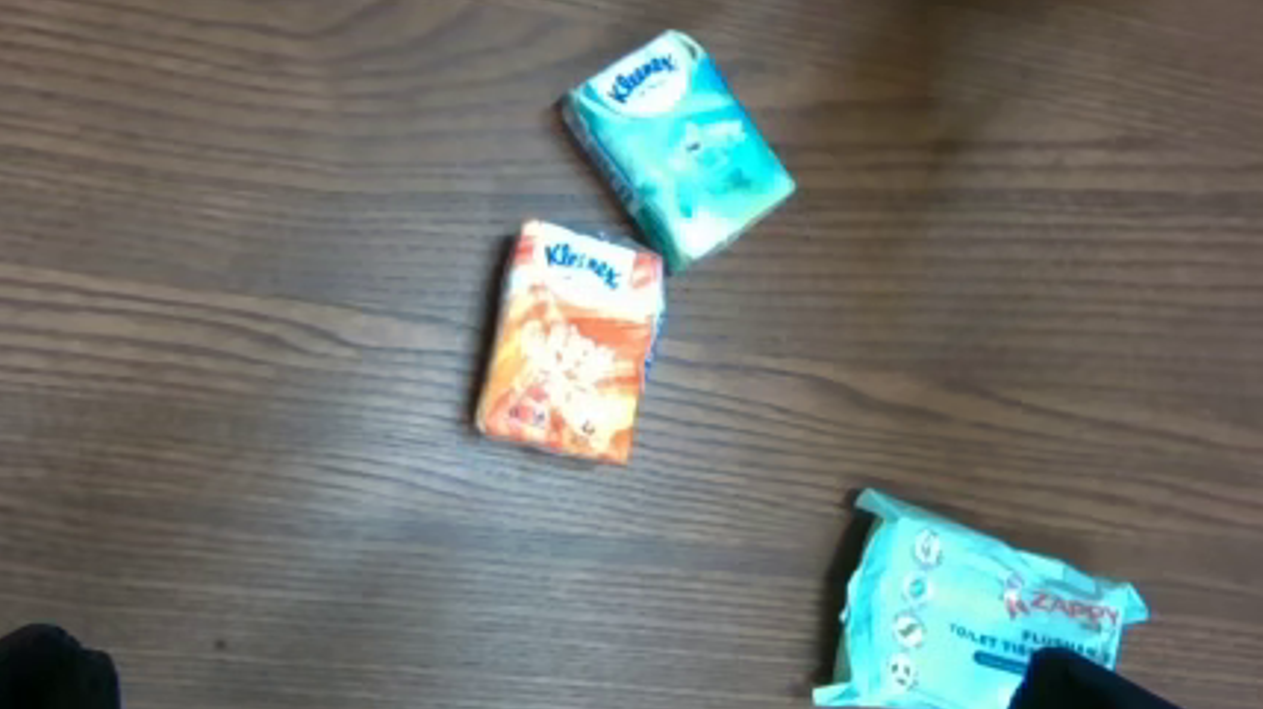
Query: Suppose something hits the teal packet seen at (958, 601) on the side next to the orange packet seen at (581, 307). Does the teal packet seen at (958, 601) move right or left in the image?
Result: right
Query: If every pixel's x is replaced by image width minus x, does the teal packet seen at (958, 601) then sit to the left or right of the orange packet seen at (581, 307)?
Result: left
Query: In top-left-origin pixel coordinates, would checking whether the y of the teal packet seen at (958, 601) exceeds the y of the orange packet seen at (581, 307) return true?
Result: yes
